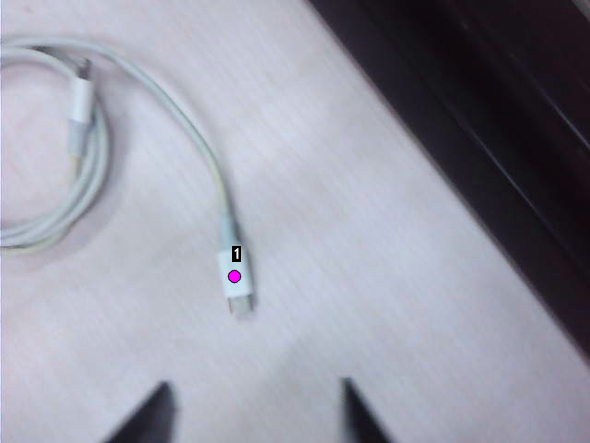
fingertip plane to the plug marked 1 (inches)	2.2
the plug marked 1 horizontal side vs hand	left
